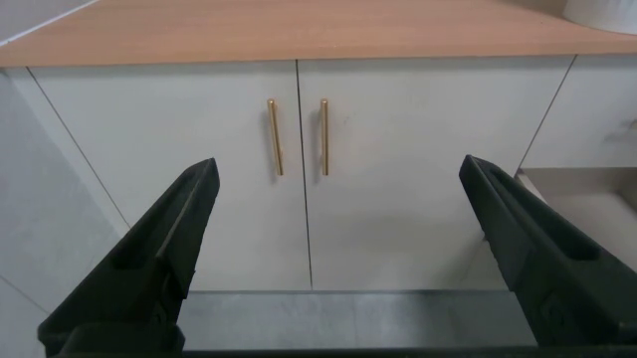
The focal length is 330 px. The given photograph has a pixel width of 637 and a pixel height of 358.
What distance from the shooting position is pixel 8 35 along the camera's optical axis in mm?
507

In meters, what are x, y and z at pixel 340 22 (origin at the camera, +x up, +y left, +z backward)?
(0.272, -0.039, -0.540)

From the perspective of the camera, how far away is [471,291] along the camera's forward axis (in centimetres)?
105.5

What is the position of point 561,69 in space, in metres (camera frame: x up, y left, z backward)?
(0.176, -0.371, -0.486)

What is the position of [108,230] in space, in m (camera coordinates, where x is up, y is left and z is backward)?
(-0.102, 0.465, -0.717)

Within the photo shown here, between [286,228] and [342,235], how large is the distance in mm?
134

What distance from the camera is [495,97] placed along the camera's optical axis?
51.8 cm

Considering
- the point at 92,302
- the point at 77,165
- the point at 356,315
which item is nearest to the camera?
the point at 92,302

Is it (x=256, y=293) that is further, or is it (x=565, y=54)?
(x=256, y=293)

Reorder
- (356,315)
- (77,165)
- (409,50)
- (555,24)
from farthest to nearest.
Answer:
(356,315), (77,165), (555,24), (409,50)

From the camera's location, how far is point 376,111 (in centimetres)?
53.4

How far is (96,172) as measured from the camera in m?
0.61

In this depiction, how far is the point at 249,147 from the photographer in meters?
0.58

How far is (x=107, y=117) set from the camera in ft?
1.75

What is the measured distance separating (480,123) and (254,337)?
84.4cm

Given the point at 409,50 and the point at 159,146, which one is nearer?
the point at 409,50

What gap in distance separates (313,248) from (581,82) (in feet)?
2.01

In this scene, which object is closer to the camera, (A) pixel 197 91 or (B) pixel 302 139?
(A) pixel 197 91

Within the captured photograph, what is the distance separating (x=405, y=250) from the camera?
81.4 cm

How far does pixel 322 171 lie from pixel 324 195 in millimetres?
96

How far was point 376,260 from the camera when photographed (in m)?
0.84

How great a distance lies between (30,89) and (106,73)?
5.29 inches

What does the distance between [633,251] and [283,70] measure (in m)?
0.83
